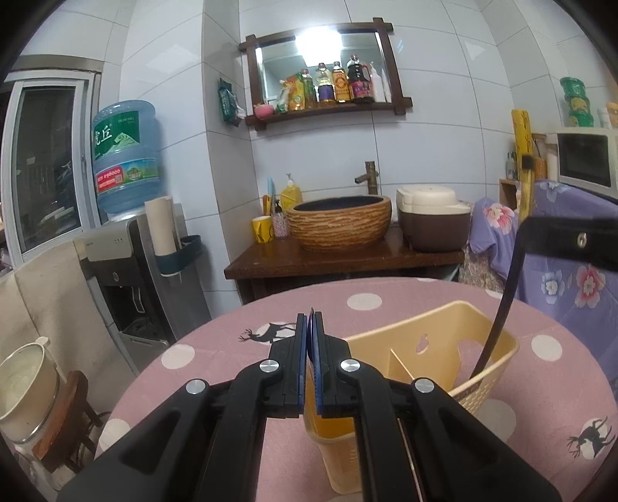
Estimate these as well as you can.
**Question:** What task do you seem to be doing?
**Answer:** Handling a cream plastic holder

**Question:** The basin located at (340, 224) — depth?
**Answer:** 701 mm

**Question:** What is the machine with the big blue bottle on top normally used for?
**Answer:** It is used for dispensing drinking water.

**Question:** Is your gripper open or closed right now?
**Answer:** My gripper looks closed, with its finger tips together.

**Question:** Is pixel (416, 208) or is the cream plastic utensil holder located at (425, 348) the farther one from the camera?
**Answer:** pixel (416, 208)

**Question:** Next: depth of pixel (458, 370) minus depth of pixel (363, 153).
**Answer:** -838 mm

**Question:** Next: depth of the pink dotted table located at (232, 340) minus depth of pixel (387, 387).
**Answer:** 336 mm

